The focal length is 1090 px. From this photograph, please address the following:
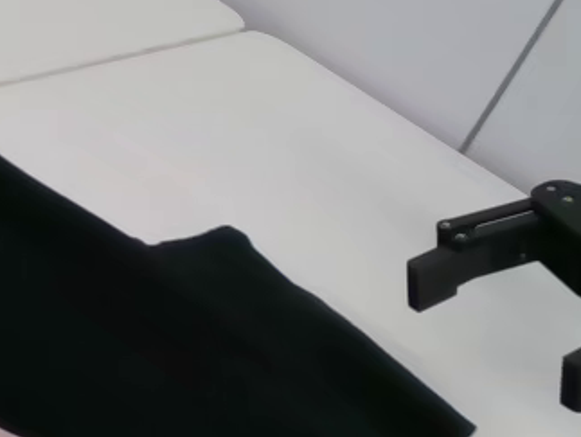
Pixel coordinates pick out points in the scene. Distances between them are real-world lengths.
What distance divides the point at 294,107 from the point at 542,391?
291 mm

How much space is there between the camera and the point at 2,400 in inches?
15.46

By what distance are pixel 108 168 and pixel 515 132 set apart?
38.8 centimetres

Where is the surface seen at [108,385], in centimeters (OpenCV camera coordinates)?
(-7.2, 6.6, 42.7)

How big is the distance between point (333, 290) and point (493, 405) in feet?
0.329

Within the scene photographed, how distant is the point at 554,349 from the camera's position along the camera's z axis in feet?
2.149

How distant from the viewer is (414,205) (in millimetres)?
743

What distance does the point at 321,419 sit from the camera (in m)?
0.467

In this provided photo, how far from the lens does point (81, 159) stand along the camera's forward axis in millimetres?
585

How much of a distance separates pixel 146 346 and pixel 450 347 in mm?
201

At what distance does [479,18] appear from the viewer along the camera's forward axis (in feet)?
2.803

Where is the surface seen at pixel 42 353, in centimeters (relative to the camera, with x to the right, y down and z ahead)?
(-9.8, 5.3, 42.5)

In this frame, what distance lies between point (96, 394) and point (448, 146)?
51.1 centimetres

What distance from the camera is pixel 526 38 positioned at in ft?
2.775

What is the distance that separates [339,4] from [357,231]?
0.937 feet

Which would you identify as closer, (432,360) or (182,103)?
(432,360)

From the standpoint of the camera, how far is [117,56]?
28.44 inches

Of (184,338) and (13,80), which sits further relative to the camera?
(13,80)

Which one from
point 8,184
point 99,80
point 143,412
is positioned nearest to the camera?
point 143,412

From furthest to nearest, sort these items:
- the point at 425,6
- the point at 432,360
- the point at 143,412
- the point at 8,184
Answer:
the point at 425,6, the point at 432,360, the point at 8,184, the point at 143,412

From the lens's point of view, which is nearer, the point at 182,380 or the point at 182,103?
the point at 182,380

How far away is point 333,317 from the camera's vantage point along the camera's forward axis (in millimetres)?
540

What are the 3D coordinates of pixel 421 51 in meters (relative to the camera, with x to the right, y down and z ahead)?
(0.100, -0.129, 0.878)
